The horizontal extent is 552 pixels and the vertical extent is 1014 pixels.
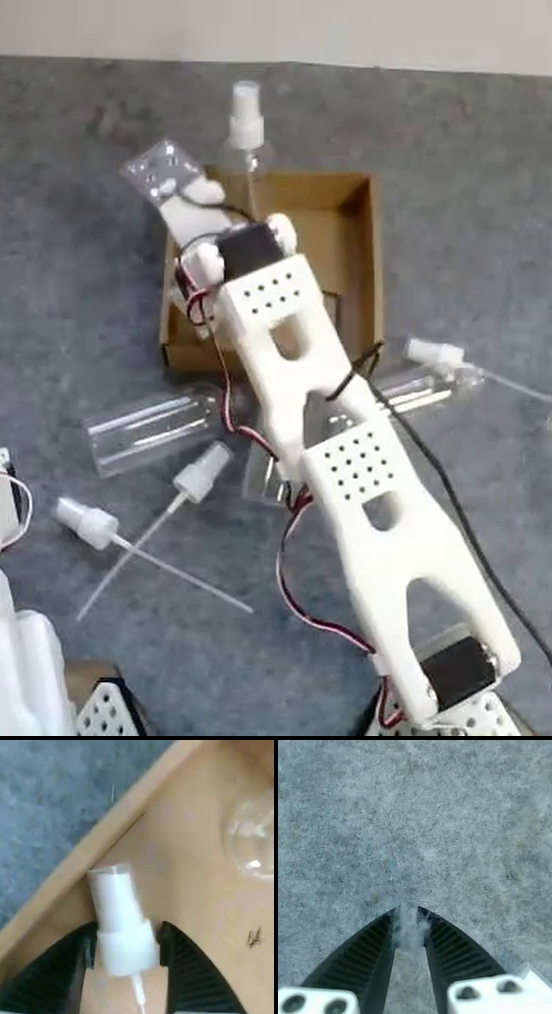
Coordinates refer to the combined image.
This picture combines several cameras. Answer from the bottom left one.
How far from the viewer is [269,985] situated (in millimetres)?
131

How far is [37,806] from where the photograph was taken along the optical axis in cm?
11.6

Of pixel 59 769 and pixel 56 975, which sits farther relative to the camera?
pixel 59 769

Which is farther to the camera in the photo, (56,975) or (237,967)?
(237,967)

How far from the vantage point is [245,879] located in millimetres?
127

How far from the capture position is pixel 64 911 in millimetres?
120

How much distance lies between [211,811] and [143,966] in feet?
0.23

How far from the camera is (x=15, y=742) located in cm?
11.4

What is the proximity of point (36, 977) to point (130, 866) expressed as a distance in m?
0.06

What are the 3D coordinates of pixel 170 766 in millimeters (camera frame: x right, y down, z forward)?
(10, -32, 82)

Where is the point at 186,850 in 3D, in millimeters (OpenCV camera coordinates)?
(22, -12, 123)

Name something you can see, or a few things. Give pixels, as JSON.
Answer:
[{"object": "clear bottle", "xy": [270, 837]}]

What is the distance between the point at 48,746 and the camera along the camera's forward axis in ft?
0.38

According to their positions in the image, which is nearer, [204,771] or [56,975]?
[56,975]

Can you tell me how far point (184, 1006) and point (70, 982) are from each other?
0.04 metres

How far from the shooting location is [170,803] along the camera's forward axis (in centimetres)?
12.1

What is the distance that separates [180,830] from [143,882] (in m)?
0.03

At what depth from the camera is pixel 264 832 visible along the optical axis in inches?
4.92
